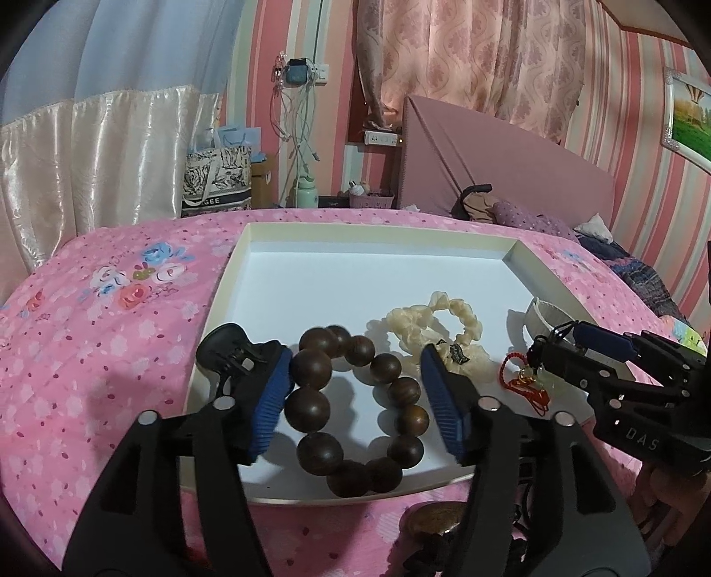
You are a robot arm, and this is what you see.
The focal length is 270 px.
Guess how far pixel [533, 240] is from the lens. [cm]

38.7 centimeters

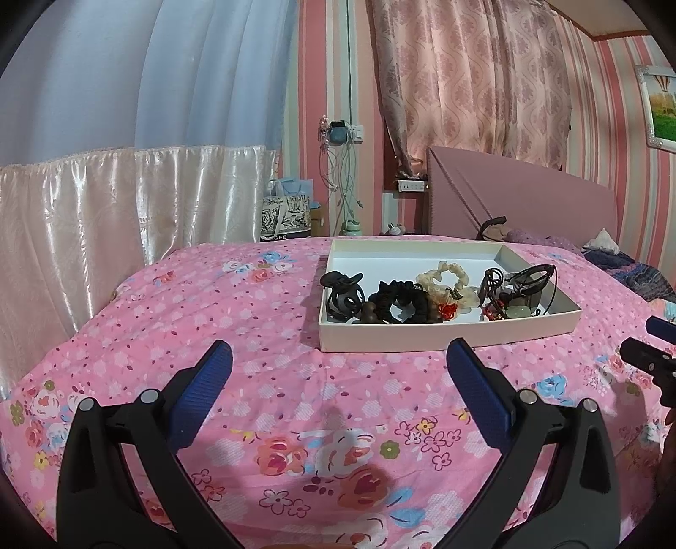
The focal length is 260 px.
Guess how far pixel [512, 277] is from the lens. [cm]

30.3 centimeters

